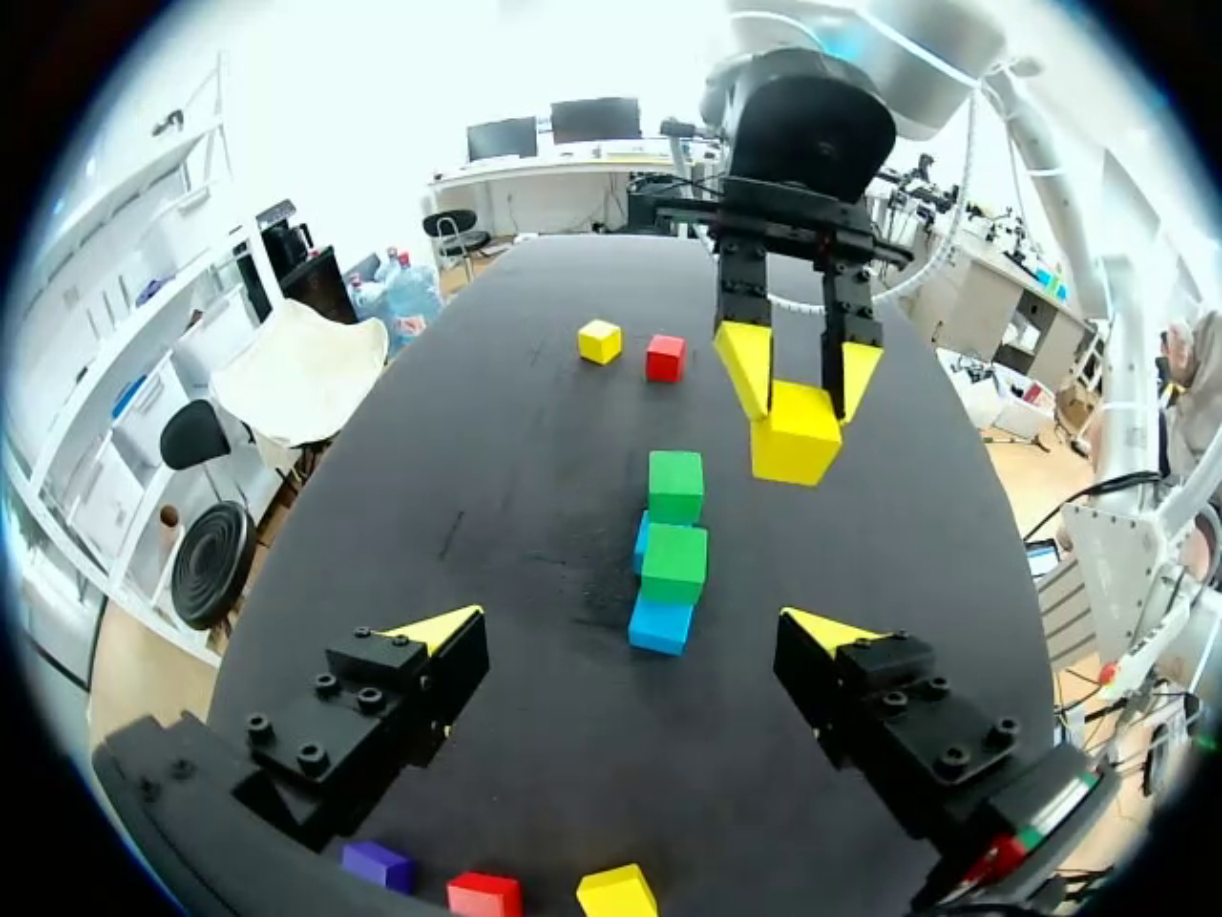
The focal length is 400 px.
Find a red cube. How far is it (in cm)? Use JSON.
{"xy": [669, 352], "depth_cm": 35.0}
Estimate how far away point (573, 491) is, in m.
0.29
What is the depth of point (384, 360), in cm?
108.7
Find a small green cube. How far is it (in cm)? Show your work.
Position in the image: (676, 472)
Opposite edges: (650, 488), (703, 488)
Apparent span = 703 - 650 = 53 px
Real span ≈ 2.9 cm
Distance = focal length × real span / apparent span = 400 × 2.9 / 53 = 21.9 cm
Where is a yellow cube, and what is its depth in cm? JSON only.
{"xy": [795, 440], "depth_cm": 14.7}
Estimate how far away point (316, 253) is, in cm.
114.0
